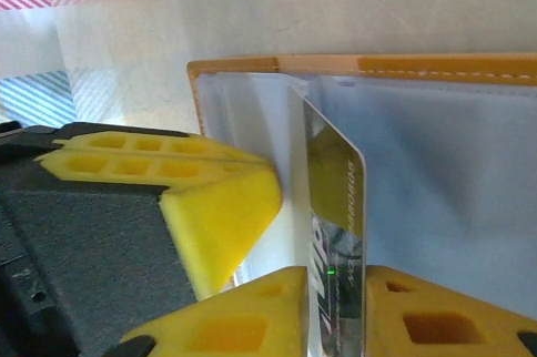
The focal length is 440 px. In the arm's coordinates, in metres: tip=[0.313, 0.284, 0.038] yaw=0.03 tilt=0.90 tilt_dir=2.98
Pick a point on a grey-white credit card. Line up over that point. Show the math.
Grey-white credit card: pixel (335, 162)
Spot straight below the gripper: (340, 286)
Offset right in the picture ≈ -0.004 m
Offset up in the picture ≈ 0.026 m
Picture right, in the arm's axes = (cos(yaw), sin(yaw)) = (cos(0.03), sin(0.03)) = (1.000, 0.030)
Picture up, in the arm's axes = (-sin(yaw), cos(yaw)) = (-0.030, 1.000)
Move = offset right × picture right + offset up × picture up = -0.004 × (1.000, 0.030) + 0.026 × (-0.030, 1.000) = (-0.005, 0.026) m
Target = tip + move = (0.313, 0.284) + (-0.005, 0.026) = (0.308, 0.310) m
Distance to move = √((-0.005)² + 0.026²) = 0.026 m
Lined up before moving (within 0.02 m)? 0.026 ≥ 0.02, so no
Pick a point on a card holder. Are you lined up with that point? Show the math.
Card holder: pixel (507, 160)
Spot straight below the gripper: (340, 286)
Offset right in the picture ≈ 0.022 m
Offset up in the picture ≈ 0.029 m
Picture right, in the arm's axes = (cos(yaw), sin(yaw)) = (cos(0.03), sin(0.03)) = (1.000, 0.030)
Picture up, in the arm's axes = (-sin(yaw), cos(yaw)) = (-0.030, 1.000)
Move = offset right × picture right + offset up × picture up = 0.022 × (1.000, 0.030) + 0.029 × (-0.030, 1.000) = (0.021, 0.030) m
Target = tip + move = (0.313, 0.284) + (0.021, 0.030) = (0.334, 0.314) m
Distance to move = √(0.021² + 0.030²) = 0.037 m
Lined up (within 0.02 m)? 0.037 ≥ 0.02, so no
